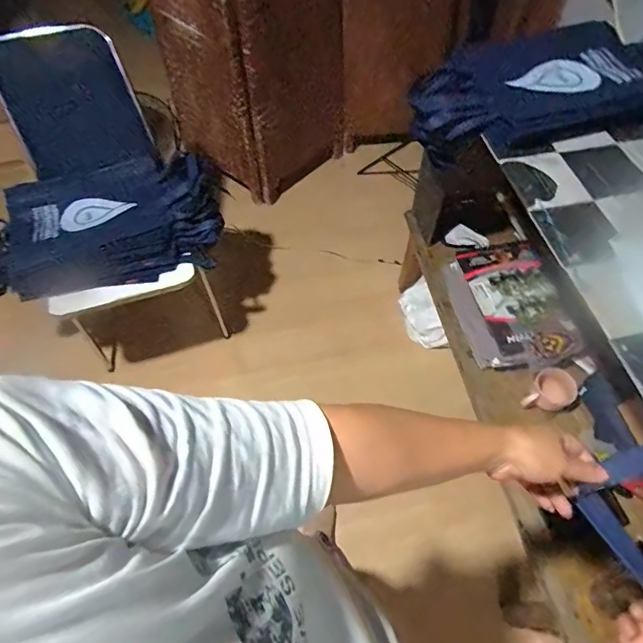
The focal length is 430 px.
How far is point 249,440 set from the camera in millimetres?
273

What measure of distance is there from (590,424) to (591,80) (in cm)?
78.9

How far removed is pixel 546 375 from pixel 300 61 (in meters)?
1.307

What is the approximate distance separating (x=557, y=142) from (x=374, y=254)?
37.24 inches

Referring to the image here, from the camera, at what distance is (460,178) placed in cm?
131.9

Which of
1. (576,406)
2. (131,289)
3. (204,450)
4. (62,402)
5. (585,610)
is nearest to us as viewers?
(62,402)

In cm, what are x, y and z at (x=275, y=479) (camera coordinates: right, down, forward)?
(-2.9, 10.0, 27.4)

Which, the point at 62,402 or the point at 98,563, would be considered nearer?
the point at 98,563

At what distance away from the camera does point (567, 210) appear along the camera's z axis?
0.805 meters

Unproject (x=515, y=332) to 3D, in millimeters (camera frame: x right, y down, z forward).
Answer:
(493, 28, 1105)

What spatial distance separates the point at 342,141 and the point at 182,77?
34.90 inches

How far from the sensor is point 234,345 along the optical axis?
1.567m

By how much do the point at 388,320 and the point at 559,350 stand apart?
664mm

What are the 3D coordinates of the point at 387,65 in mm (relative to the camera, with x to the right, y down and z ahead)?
(270, -1056, 1792)

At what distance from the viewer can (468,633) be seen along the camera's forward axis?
1167mm

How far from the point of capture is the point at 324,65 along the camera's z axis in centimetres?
158.5

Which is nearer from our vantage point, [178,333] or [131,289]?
[131,289]

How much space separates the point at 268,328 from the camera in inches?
64.03

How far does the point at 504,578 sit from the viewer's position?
3.899 feet

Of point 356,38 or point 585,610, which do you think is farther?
point 356,38

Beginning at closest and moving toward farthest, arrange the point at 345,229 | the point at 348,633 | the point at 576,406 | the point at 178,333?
1. the point at 348,633
2. the point at 576,406
3. the point at 178,333
4. the point at 345,229

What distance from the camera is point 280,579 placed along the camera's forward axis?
0.820 ft

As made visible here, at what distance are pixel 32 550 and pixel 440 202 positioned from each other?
1.342m
